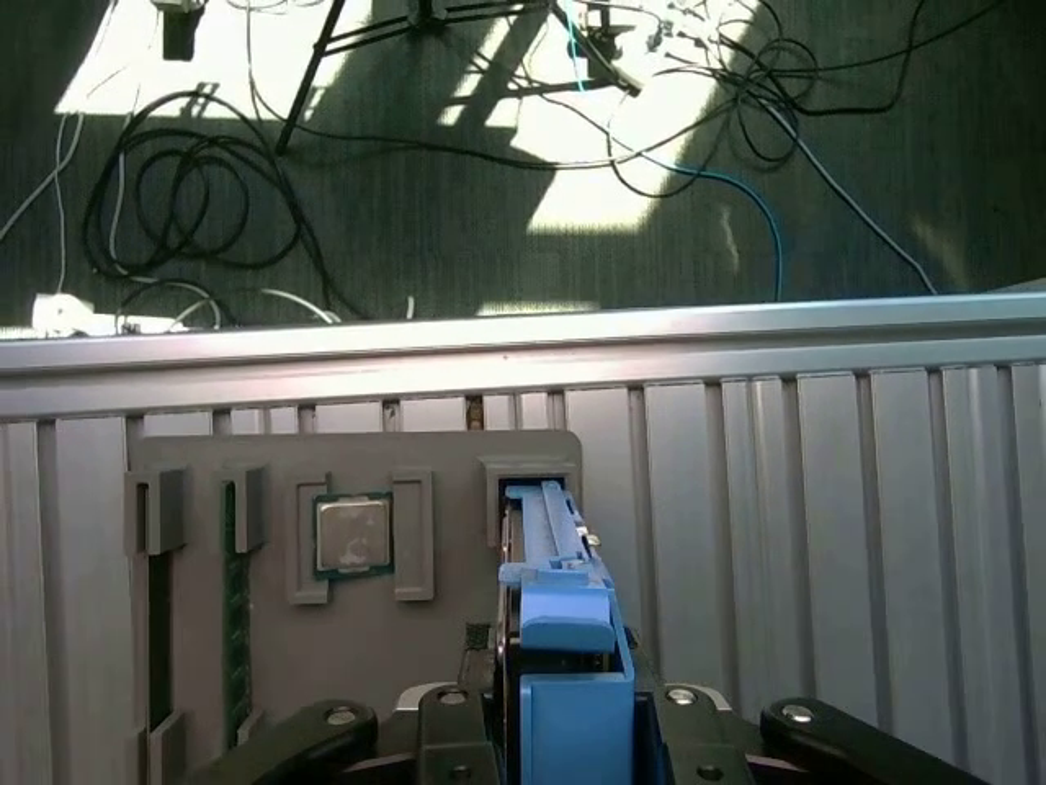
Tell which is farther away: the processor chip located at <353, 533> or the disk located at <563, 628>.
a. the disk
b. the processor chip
b. the processor chip
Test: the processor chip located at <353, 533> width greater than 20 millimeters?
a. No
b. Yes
b. Yes
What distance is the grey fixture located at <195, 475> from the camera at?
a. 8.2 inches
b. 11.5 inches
b. 11.5 inches
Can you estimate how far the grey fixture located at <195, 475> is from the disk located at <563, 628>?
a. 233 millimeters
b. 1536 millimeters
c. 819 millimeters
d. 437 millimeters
a. 233 millimeters
